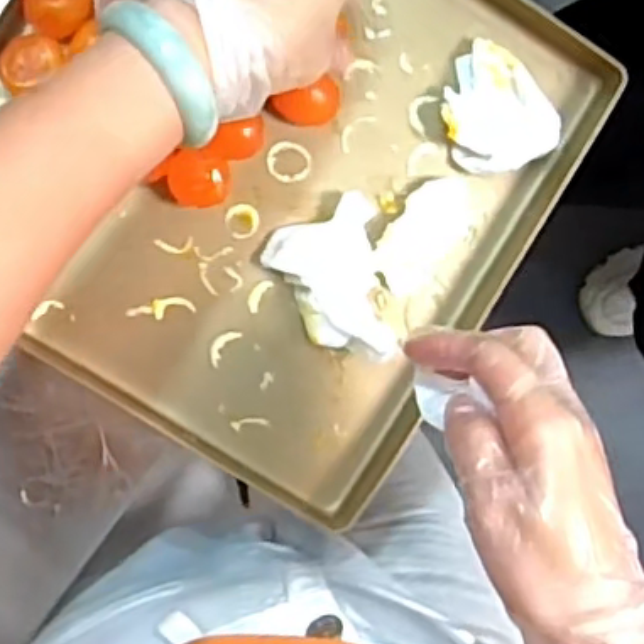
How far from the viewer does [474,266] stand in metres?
0.515

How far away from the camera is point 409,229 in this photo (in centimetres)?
49.4

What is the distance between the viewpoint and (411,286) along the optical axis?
0.502 meters

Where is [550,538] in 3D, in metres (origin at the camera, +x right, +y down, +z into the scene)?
(0.078, 0.074, 0.336)

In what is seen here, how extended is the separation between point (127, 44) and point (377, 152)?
7.73 inches

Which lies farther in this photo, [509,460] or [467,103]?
[467,103]

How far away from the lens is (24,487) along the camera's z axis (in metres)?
0.491

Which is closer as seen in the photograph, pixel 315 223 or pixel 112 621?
pixel 112 621

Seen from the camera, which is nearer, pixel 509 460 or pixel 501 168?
pixel 509 460

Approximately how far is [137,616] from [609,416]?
3.901 feet

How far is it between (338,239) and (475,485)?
175 millimetres

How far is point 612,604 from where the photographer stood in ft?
1.095

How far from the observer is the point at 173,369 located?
0.494 meters

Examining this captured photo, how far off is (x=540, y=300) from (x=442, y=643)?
1011 millimetres

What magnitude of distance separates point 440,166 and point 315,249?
8.2cm

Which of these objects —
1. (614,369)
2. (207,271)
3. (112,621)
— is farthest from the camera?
(614,369)

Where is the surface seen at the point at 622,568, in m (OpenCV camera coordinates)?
(0.105, 0.086, 0.343)

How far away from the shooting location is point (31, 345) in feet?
1.566

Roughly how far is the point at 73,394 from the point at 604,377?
110.4cm

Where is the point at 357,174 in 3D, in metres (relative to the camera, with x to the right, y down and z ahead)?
(0.018, -0.078, 0.500)

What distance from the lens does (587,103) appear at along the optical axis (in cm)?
51.2

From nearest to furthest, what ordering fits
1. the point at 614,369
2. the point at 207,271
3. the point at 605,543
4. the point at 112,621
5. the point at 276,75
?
the point at 605,543, the point at 276,75, the point at 112,621, the point at 207,271, the point at 614,369

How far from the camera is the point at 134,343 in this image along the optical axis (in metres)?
0.490
